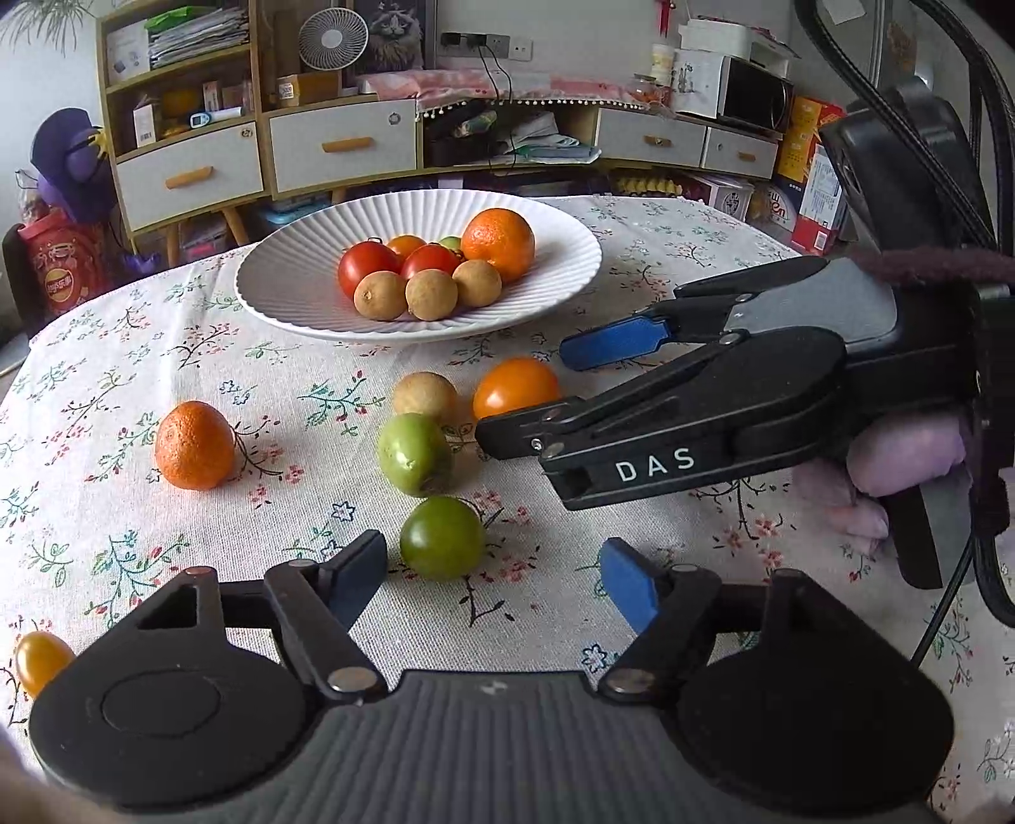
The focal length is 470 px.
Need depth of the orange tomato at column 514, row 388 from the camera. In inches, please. 7.4 inches
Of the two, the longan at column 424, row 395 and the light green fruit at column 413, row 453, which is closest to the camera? The light green fruit
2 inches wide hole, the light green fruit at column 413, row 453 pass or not Yes
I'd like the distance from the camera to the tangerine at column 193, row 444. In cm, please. 15.6 centimeters
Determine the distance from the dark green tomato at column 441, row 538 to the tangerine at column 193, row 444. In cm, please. 10.4 centimeters
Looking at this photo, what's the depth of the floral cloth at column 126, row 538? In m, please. 0.148 meters
